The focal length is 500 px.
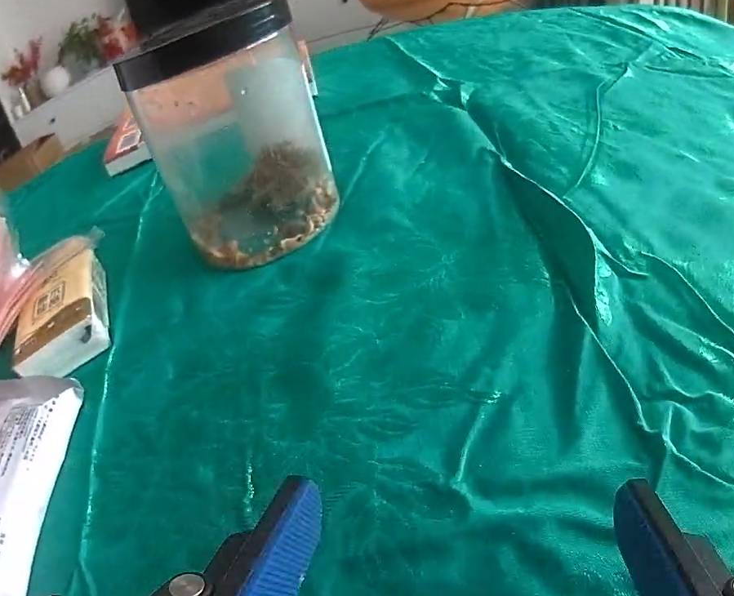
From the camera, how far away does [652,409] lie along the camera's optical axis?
132 mm

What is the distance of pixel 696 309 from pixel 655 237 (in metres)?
0.047

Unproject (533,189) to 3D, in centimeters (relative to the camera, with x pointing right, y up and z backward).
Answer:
(7.5, 5.1, -22.0)

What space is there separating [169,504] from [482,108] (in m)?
0.288

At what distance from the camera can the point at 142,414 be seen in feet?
0.617

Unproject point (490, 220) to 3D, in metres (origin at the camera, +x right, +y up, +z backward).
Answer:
(0.054, 0.035, -0.220)

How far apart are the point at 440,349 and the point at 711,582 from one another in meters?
0.122

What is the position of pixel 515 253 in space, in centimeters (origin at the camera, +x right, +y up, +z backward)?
(6.0, 1.9, -19.9)

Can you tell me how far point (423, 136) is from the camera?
0.986 ft

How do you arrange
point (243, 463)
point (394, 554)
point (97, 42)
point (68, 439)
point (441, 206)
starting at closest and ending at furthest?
point (394, 554), point (243, 463), point (68, 439), point (441, 206), point (97, 42)

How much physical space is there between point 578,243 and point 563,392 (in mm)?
69

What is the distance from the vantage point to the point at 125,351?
22.1 centimetres

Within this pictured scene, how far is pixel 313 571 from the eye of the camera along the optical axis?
0.125 metres

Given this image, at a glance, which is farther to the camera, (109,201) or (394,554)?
(109,201)

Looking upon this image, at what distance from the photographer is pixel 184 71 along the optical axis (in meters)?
0.177

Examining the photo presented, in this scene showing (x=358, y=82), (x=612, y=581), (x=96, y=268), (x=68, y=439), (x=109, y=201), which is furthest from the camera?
(x=358, y=82)

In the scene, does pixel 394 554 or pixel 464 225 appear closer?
pixel 394 554

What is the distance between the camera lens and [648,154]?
239 mm

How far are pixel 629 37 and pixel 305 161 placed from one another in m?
0.388

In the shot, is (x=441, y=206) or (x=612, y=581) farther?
(x=441, y=206)

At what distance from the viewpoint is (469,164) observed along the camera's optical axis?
0.261 meters

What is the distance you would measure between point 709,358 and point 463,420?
0.086 m

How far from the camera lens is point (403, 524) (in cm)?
12.9
